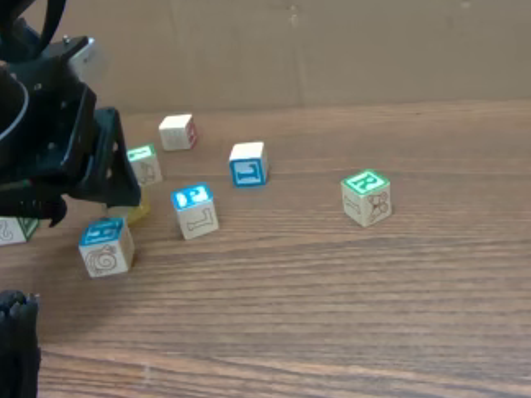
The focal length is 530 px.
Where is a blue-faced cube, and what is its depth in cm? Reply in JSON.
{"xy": [249, 164], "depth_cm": 48.9}
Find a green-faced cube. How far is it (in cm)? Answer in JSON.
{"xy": [366, 187], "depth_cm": 41.7}
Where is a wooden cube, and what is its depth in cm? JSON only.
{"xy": [107, 244], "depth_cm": 39.2}
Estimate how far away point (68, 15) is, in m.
0.670
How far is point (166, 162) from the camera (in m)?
0.566
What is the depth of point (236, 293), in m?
0.372
